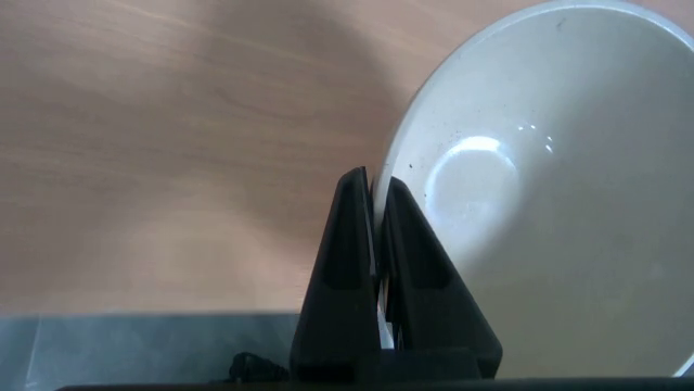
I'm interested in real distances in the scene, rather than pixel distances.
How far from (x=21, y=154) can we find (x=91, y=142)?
21 mm

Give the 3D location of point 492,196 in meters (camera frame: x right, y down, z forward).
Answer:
(0.075, -0.002, 0.185)

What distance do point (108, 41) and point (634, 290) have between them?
25.8cm

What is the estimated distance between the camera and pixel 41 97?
5.16 inches

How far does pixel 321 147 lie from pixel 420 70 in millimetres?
95

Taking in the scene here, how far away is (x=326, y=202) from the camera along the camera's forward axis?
17.5 cm

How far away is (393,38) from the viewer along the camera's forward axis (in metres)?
0.23

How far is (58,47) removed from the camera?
0.452 ft

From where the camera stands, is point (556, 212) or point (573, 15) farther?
point (556, 212)

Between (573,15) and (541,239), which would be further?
(541,239)

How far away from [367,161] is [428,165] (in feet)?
0.12

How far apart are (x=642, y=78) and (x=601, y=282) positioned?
0.09 m

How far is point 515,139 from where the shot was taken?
0.585 feet

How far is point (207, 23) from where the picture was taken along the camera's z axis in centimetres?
16.9

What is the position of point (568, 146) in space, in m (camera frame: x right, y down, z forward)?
(0.110, -0.026, 0.176)

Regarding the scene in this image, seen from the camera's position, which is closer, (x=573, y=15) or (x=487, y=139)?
(x=573, y=15)

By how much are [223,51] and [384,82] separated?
91mm

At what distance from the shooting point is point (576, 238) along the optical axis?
0.593 ft

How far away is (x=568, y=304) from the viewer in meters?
0.17

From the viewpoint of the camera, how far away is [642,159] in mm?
164

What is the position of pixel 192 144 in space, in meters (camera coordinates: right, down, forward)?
(-0.066, -0.023, 0.152)
